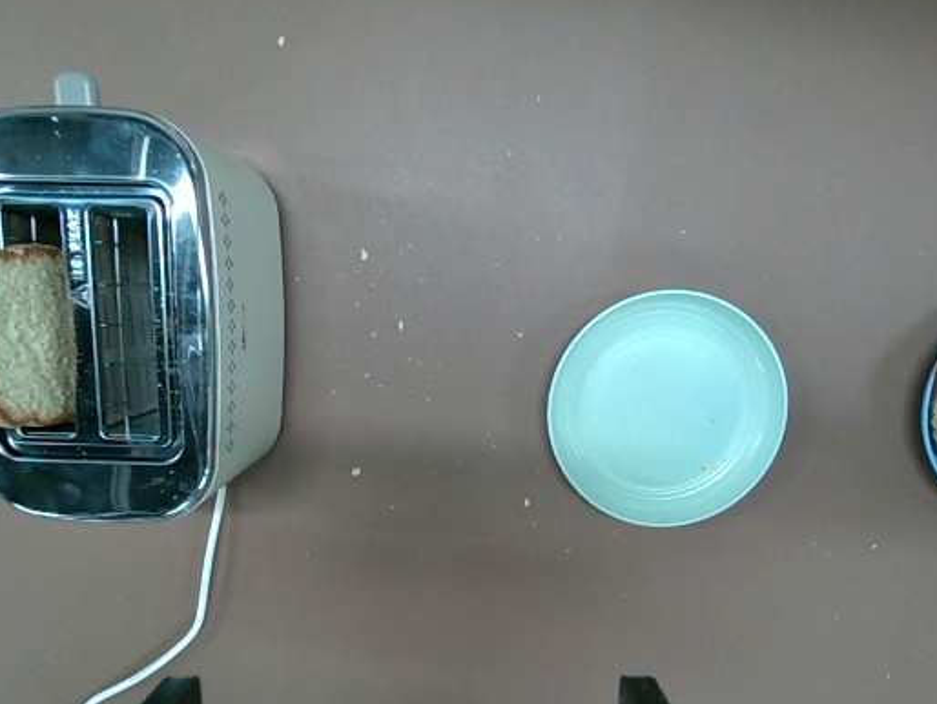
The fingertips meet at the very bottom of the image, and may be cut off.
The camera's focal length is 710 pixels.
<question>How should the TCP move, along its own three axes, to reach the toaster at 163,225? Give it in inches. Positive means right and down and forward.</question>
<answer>-6.3, -6.1, 10.0</answer>
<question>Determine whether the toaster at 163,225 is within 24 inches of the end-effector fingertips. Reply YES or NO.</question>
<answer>YES.</answer>
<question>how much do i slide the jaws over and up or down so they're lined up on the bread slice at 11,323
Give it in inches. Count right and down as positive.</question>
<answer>-9.4, -3.8</answer>
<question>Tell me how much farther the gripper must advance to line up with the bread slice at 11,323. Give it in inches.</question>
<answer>9.2</answer>
